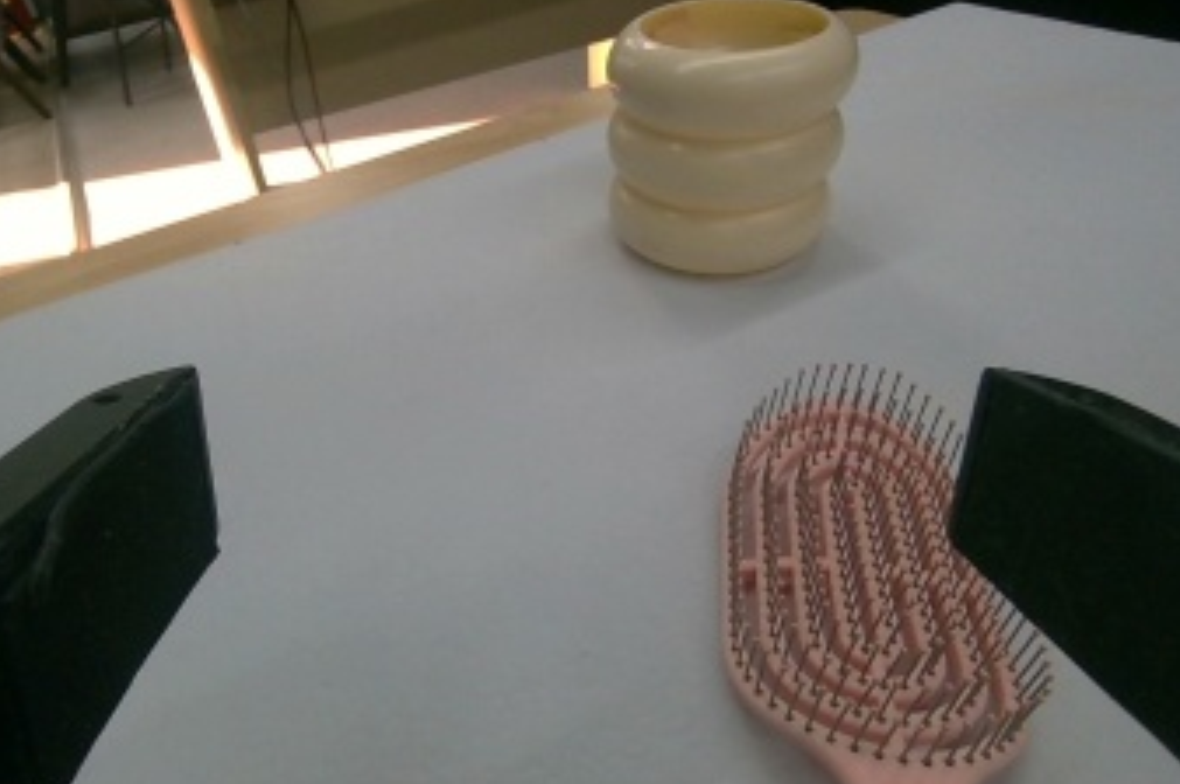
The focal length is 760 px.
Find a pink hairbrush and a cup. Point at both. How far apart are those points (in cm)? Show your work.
Pink hairbrush: at (852, 572), depth ≈ 21.8 cm
Cup: at (730, 127), depth ≈ 30.1 cm
Offset in the image plane ≈ 15.6 cm
Depth offset = 30.1 − 21.8 = 8.3 cm
Distance = √(offset in the image plane² + depth offset²) = √(15.6² + 8.3²) = 17.7 cm
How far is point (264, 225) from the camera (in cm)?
47.7
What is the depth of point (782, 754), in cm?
19.0
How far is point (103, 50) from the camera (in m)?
3.225
